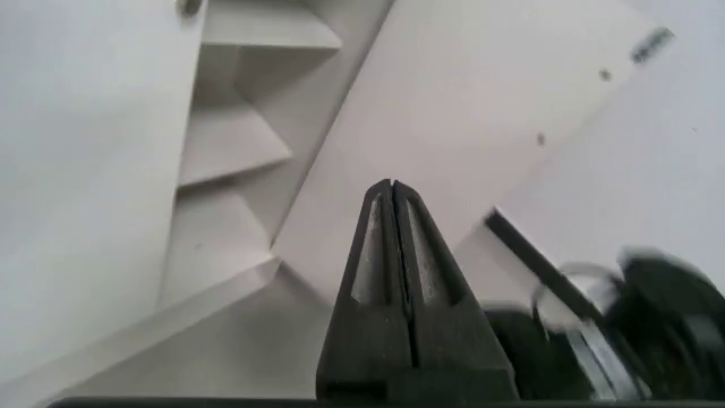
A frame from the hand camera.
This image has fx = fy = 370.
Operator: Depth reading at the surface at x=649, y=241? A rough figure will do.
Robot: Maybe 41 inches.
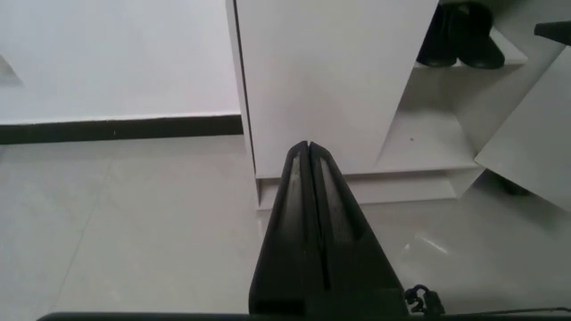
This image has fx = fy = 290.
Operator: Depth reading at the pale floor tiles at x=135, y=233? A rough figure will do.
Robot: Maybe 23 inches.
